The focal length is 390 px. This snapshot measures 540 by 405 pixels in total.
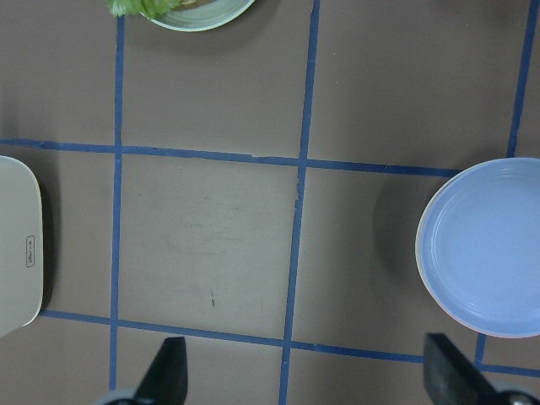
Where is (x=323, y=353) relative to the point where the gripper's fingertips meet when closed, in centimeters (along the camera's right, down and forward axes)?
(5.5, 14.0, 35.6)

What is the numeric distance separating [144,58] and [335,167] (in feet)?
0.91

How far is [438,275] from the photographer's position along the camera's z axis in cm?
47.5

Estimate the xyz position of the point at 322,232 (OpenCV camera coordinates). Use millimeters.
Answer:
(64, 36, 497)

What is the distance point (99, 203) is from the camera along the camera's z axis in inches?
20.71

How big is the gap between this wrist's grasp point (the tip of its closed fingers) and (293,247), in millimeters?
343

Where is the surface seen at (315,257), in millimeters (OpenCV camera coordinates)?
(56, 69, 502)

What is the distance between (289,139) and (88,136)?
10.50 inches

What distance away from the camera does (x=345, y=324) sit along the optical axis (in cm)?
50.8

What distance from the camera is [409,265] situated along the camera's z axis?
48.9 centimetres

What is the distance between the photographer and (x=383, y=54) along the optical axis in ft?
1.52

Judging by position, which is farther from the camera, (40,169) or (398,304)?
(40,169)

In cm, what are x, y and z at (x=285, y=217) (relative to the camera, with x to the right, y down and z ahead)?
(1.7, 1.7, 49.9)

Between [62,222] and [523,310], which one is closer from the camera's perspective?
[523,310]

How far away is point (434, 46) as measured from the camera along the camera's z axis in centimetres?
45.5

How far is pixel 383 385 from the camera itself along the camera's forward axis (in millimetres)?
512

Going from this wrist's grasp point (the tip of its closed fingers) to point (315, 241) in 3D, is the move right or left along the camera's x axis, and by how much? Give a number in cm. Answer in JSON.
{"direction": "right", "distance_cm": 4.2}

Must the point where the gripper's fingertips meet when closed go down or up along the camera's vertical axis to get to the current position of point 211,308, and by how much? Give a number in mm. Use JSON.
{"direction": "down", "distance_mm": 83}

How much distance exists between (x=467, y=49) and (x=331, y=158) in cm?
19.8

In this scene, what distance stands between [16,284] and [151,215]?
0.18 metres

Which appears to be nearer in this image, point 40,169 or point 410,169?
point 410,169

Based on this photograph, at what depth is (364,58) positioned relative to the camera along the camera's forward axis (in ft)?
1.53

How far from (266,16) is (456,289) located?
405 mm

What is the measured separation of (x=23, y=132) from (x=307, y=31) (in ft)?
1.31

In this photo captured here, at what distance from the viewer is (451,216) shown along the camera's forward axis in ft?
1.54
